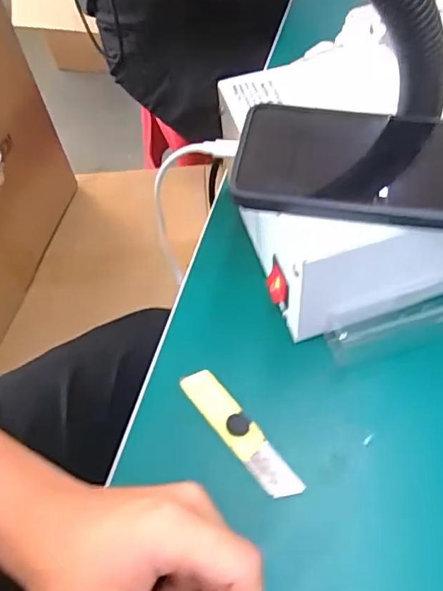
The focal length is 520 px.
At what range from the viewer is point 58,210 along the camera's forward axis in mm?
763

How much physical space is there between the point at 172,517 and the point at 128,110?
196.7 centimetres

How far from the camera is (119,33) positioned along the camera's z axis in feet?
2.580

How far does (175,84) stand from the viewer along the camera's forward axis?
0.835 metres

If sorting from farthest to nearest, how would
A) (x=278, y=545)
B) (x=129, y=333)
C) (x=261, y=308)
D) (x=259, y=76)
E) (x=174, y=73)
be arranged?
(x=174, y=73) → (x=129, y=333) → (x=261, y=308) → (x=259, y=76) → (x=278, y=545)

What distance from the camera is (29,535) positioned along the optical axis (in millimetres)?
257

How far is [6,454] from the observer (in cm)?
29.8

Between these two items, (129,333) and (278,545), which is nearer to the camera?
(278,545)

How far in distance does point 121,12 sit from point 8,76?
220 millimetres

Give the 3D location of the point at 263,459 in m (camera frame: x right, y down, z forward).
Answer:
(0.027, 0.096, 0.318)

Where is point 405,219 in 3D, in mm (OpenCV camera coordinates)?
(98, -41, 265)

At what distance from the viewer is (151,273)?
2.378 feet

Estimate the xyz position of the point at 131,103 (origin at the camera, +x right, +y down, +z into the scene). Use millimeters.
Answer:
(-336, -735, 1987)

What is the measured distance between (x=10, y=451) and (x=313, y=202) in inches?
8.21

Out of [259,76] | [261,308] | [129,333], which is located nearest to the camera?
[259,76]

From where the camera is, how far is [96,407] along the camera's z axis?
0.511 metres

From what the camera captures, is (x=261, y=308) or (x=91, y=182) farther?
(x=91, y=182)

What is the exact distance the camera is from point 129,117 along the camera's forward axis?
2.034 metres

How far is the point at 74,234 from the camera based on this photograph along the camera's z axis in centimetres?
83.8

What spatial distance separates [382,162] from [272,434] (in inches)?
7.41

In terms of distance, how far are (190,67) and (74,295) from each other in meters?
0.389

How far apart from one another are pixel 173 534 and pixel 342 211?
17.3cm

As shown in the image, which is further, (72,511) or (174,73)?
(174,73)
